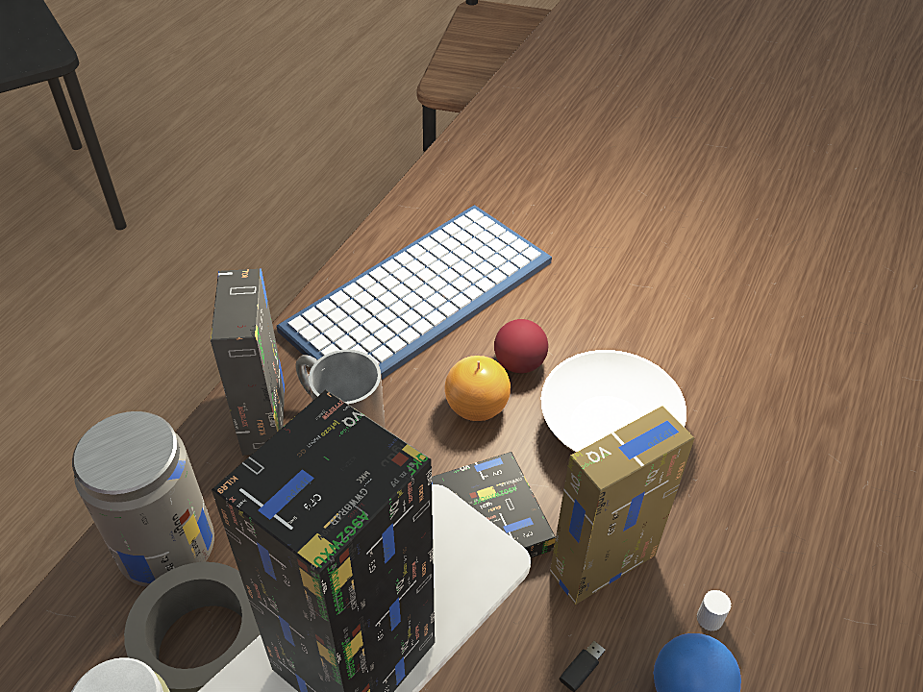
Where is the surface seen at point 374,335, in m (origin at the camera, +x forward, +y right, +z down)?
(0.994, -0.093, -0.011)

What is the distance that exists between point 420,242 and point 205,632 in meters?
0.506

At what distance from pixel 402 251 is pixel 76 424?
1.096 m

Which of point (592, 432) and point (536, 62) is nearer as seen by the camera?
point (592, 432)

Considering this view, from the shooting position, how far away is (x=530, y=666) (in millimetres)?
766

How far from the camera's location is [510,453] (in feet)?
2.896

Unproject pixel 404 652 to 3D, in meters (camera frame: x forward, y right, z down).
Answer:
(0.513, -0.032, 0.170)

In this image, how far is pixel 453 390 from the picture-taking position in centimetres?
90.4

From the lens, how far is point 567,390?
0.943 m

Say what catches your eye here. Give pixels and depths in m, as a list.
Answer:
- cap (713, 610): 0.769 m

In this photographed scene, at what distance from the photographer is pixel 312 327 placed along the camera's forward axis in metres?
0.998

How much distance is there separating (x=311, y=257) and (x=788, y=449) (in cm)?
150.2

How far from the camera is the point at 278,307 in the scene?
2.105 meters

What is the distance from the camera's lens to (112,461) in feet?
2.355

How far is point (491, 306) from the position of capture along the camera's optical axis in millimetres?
1046

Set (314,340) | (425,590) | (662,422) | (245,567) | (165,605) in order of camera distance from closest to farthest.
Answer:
(245,567) < (425,590) < (662,422) < (165,605) < (314,340)

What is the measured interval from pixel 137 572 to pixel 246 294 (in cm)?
25.4

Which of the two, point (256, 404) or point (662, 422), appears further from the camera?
point (256, 404)
